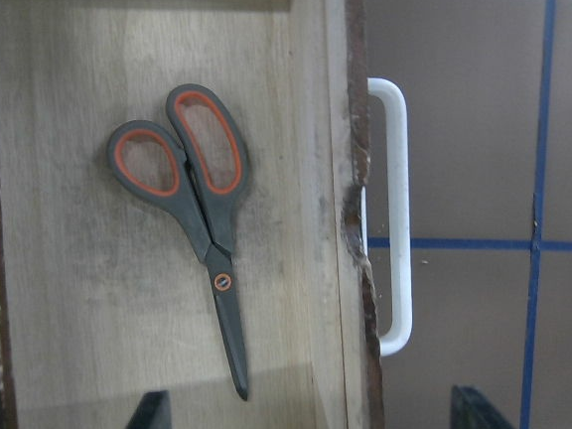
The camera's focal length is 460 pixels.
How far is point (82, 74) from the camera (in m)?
0.265
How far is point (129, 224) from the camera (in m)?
0.277
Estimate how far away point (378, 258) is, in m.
0.427
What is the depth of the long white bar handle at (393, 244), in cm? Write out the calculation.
Actual size ~ 15.9 cm
Opposite edges: (386, 81), (398, 350)
Apparent size = sqrt((398 - 386)**2 + (350 - 81)**2) = 269 px
Depth = focal length * actual size / apparent size = 460 * 15.9 / 269 = 27.2 cm
